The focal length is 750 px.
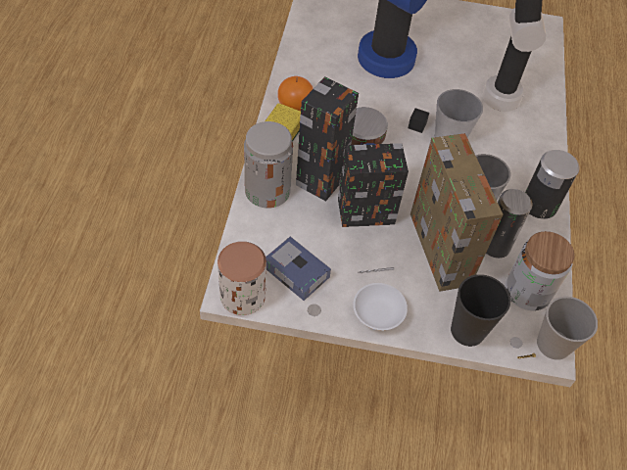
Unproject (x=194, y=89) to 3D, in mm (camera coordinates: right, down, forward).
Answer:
(-379, -463, 2397)

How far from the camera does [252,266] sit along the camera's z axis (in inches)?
44.79

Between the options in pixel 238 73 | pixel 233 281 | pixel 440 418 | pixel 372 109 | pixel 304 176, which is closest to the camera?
pixel 233 281

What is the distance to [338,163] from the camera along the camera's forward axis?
1.310 m

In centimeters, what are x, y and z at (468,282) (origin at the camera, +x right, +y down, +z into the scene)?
(23.9, 7.3, 116.0)

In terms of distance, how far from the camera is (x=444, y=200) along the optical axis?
117.5cm

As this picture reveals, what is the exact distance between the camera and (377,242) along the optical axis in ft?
4.310

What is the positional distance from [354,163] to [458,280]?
0.855ft

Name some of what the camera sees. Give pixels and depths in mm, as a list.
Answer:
- can (242, 277): 1126 mm
- box (324, 136): 1232 mm
- jar (540, 270): 1162 mm
- cup (481, 304): 1203 mm

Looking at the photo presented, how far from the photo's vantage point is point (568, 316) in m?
1.199

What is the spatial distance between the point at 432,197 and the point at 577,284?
1005 mm

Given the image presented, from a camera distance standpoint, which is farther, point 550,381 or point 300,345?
point 300,345

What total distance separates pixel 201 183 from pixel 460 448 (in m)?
1.020

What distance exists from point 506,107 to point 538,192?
26.2 cm

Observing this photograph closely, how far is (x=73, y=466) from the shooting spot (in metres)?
1.688

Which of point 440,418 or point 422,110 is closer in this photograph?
point 422,110

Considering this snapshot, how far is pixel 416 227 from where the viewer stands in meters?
1.327

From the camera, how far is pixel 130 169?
2.191m
